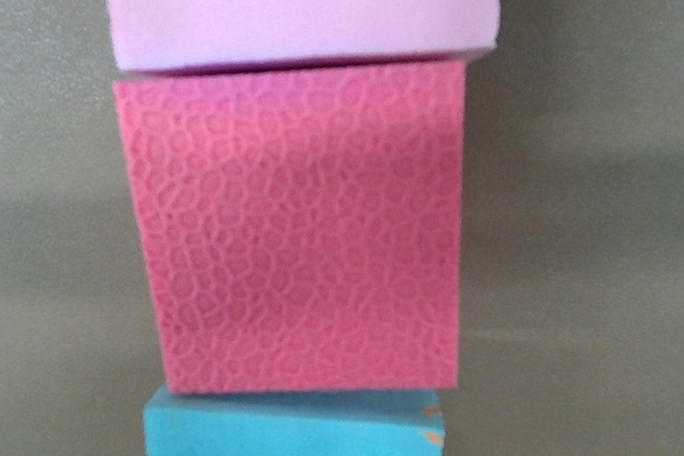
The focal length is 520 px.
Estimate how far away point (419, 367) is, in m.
0.099
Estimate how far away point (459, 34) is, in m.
0.082
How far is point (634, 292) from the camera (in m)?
0.152
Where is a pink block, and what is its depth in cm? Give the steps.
Pixel: (296, 192)
Edges: (289, 71), (298, 390)
Apparent span = √((298 - 289)² + (390 - 71)²) = 319 px
Actual span ≈ 5.6 cm
Distance = focal length × actual span / apparent span = 520 × 5.6 / 319 = 9.1 cm
